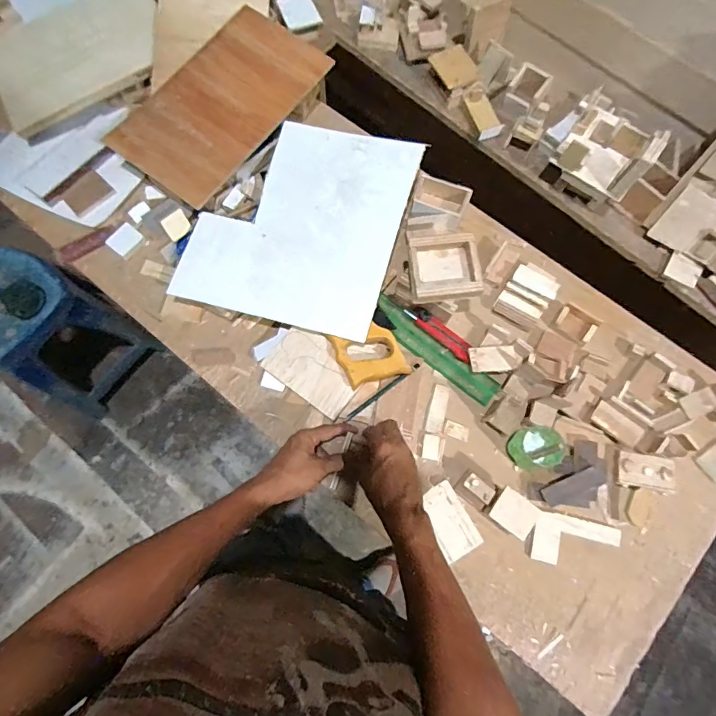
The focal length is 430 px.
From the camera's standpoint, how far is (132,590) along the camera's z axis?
37.0 centimetres

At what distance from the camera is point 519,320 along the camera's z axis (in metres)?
0.704

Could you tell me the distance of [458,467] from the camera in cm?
64.1

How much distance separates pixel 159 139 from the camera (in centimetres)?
67.5

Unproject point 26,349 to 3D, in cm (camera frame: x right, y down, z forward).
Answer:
(-78.3, -1.9, 101.2)

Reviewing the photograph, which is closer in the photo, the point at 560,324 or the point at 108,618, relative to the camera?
the point at 108,618

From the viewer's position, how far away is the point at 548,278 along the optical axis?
2.259ft

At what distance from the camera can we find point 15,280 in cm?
100.6

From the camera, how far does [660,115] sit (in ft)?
2.400

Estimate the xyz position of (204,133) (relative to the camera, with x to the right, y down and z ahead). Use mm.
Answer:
(-254, -371, 708)

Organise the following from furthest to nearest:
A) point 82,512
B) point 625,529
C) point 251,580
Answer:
1. point 82,512
2. point 625,529
3. point 251,580

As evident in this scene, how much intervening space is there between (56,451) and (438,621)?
1.404 m

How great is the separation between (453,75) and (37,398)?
4.797 ft

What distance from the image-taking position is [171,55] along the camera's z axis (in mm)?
712

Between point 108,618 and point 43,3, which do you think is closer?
point 108,618

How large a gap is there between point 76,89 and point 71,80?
0.069 ft

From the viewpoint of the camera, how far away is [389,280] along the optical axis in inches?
27.52

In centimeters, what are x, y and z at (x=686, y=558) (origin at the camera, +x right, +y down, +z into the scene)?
(47.3, 28.8, 61.7)

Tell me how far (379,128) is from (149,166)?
1.824 ft

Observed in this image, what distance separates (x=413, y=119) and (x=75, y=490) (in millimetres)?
1422

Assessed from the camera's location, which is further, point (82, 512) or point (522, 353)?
point (82, 512)

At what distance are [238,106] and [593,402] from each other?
0.757m

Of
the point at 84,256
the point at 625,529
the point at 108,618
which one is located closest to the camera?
the point at 108,618
